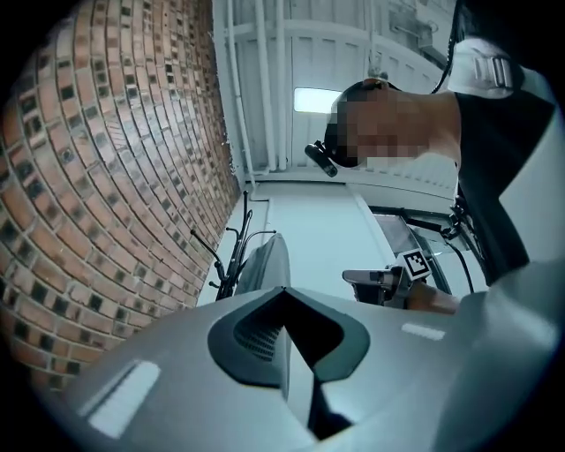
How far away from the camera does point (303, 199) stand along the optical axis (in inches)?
54.35

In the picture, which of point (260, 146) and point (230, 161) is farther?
point (260, 146)

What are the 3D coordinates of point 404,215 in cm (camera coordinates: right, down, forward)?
(192.0, -16.0, 165.3)

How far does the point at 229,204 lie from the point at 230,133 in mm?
668

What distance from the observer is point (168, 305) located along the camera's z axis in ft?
1.488

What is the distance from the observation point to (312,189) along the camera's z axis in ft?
5.001

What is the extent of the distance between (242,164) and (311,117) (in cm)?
93.6

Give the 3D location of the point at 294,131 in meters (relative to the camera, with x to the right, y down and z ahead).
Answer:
(0.139, -1.077, 1.335)

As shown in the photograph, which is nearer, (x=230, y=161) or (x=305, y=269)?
(x=305, y=269)

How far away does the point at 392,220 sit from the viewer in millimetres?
1669

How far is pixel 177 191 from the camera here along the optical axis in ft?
1.804

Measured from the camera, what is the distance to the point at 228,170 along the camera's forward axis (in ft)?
3.578

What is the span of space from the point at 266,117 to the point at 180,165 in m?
0.904

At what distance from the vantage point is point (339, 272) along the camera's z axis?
83.1cm

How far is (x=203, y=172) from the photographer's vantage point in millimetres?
743

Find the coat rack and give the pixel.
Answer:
(232, 257)

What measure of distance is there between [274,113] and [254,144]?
47.5 centimetres

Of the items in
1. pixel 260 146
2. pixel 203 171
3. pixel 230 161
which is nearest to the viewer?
pixel 203 171
